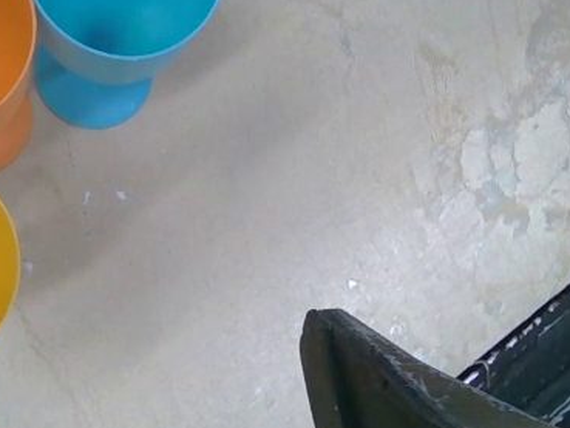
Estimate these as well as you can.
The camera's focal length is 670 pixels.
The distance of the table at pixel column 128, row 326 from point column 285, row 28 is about twenty-two centimetres.
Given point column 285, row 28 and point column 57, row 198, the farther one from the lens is point column 285, row 28.
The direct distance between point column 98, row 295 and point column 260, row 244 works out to eleven centimetres.
